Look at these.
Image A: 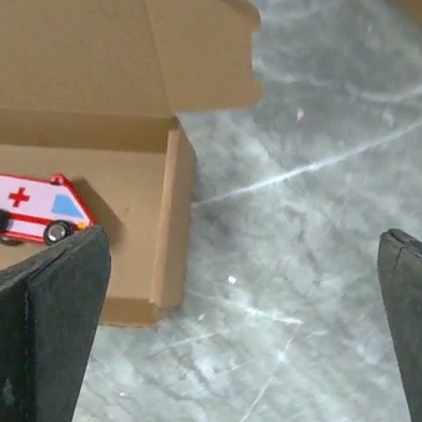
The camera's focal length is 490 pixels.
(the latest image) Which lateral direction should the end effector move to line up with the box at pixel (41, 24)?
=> left
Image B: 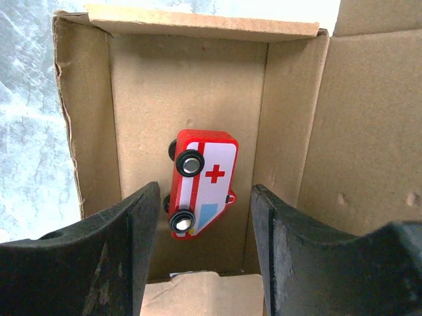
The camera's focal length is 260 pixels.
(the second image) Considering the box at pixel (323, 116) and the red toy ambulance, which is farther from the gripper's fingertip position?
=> the box
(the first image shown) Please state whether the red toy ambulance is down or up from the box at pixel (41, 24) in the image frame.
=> down
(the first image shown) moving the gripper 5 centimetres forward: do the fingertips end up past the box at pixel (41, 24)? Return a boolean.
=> false
